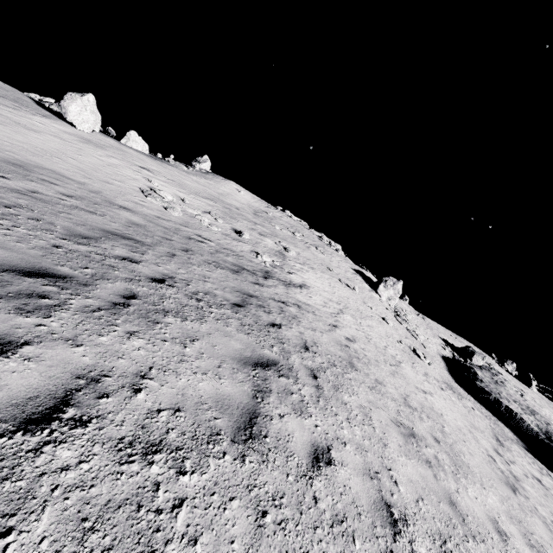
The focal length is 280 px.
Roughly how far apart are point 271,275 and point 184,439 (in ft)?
41.1

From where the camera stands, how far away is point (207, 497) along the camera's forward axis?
255cm

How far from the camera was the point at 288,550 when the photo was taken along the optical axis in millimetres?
2504

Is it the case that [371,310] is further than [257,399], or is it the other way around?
[371,310]

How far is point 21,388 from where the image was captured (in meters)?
2.55

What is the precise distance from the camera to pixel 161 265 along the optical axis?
7.41 m

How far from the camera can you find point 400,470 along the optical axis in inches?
187

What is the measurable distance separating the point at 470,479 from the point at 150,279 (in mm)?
8575

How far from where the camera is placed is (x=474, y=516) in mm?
4902

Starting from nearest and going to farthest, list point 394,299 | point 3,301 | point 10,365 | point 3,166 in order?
point 10,365 → point 3,301 → point 3,166 → point 394,299

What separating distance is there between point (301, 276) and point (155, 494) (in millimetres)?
17974

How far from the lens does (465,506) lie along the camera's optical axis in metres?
5.00

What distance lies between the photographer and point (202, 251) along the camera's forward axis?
1198 cm

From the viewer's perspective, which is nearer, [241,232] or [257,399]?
[257,399]

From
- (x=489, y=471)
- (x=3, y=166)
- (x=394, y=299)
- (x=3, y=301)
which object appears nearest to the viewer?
(x=3, y=301)

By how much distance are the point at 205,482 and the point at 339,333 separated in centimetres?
969

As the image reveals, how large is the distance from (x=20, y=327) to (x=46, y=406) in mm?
1273

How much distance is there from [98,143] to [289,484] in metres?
23.1

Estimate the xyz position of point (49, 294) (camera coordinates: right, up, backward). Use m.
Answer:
(-3.30, -0.26, -4.03)

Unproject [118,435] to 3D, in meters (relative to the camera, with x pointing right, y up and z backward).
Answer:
(-1.49, -1.51, -2.62)

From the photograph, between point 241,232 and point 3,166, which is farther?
point 241,232

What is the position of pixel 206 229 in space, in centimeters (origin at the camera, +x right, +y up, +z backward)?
(-417, 283, -1659)

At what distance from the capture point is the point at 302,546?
2609 millimetres
